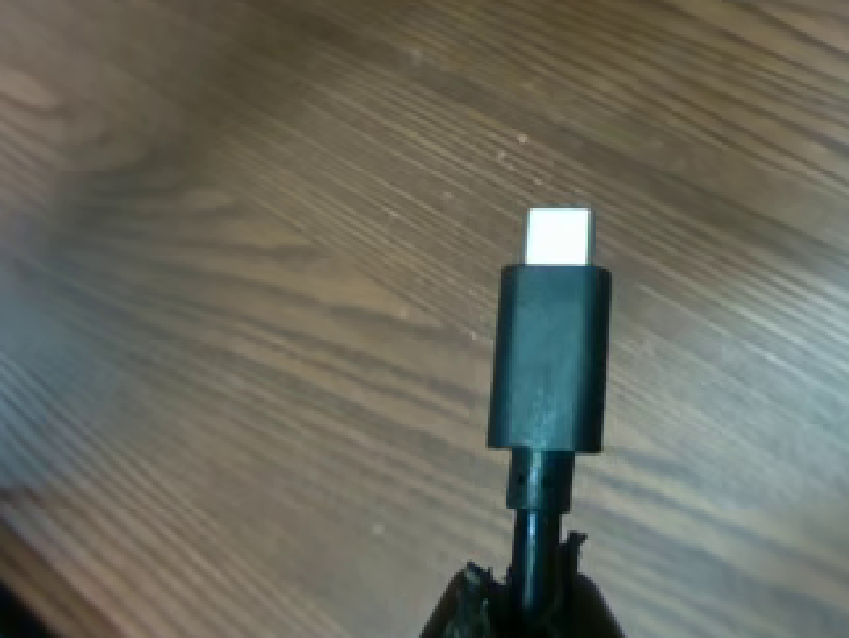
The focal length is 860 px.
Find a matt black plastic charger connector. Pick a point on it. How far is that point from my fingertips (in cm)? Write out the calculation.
Where the fingertips would meet: at (544, 619), depth ≈ 9.5 cm
Matt black plastic charger connector: at (557, 291), depth ≈ 9.2 cm
Forward = object depth - fingertip depth = 9.2 - 9.5 = -0.3 cm
Right of the fingertips ≈ 0.1 cm
Down from the fingertips ≈ -3.6 cm
Straight-line distance = √(forward² + right² + down²) = √((-0.3)² + 0.1² + (-3.6)²) = 3.6 cm
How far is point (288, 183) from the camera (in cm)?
37.6
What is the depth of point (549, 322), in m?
0.091
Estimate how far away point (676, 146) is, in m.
0.319
